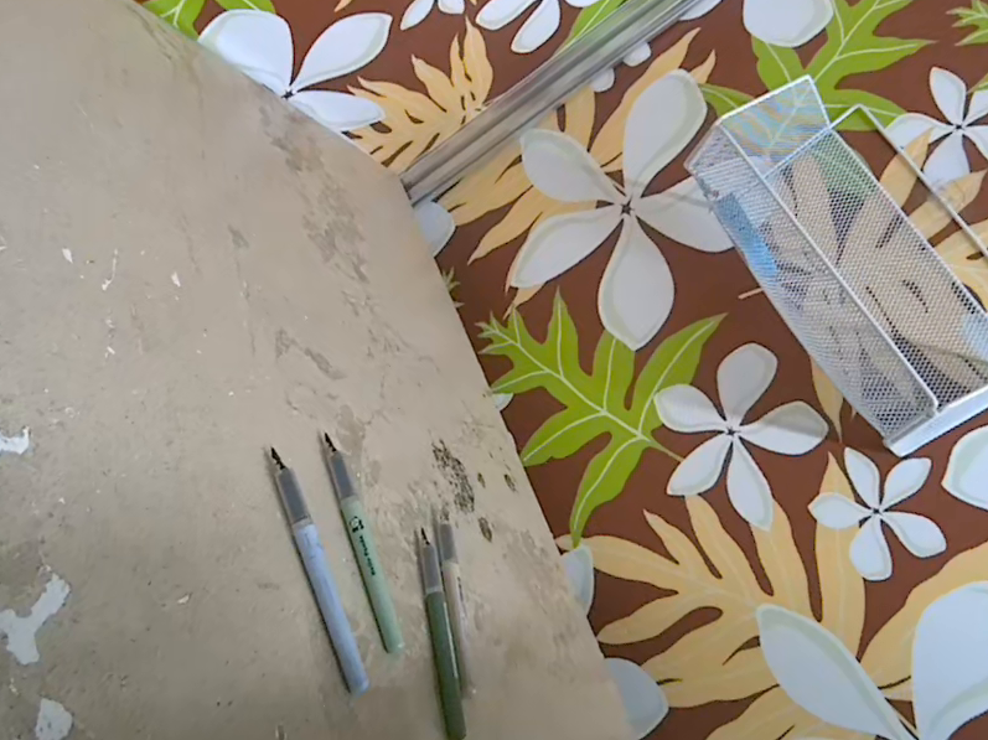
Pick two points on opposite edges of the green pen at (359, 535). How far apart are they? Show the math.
True span ≈ 12.2 cm
Edge pixels: (328, 436), (397, 653)
Span in pixels = √((397 − 328)² + (653 − 436)²) = 228 px
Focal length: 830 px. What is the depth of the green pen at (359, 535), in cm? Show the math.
Depth = focal length × true span / span in pixels = 830 × 12.2 / 228 = 44.4 cm
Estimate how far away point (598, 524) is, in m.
0.81
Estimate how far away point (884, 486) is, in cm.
68.8
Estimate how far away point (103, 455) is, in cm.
35.0
